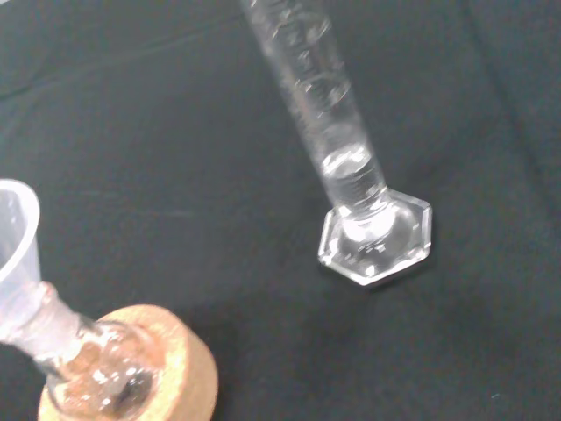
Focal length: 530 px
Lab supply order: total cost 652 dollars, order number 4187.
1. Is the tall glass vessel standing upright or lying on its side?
It is standing upright on its base.
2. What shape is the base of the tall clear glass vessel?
A hexagon
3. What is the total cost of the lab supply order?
The total cost is 652 dollars.
4. Work out how far the graduated cylinder located at <337, 149> is from the camera's viewpoint. Reply in plain English.
The graduated cylinder located at <337, 149> sits about 22.7 centimeters away.
5. Let me know the depth of pixel <226, 393>. Reply in plain English.
I'd say 25.3 centimeters.
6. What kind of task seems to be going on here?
Handling or pouring liquid with lab glassware
